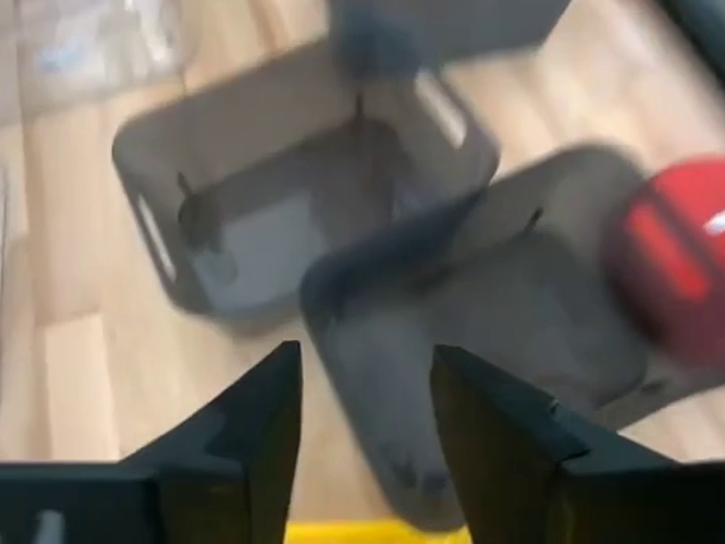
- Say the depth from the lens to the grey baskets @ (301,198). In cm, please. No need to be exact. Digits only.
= 35
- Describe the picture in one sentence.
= A blurry view past dark gripper fingers shows grey bins on a light wooden surface, with a shiny red object at the right and a clear container at the top left.
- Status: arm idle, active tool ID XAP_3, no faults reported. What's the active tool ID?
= It's XAP_3.
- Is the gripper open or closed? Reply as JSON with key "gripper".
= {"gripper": "open"}
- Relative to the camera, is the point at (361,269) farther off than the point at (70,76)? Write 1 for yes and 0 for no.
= 0
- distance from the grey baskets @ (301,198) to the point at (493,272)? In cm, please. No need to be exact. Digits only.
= 14
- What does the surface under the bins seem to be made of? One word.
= Wood
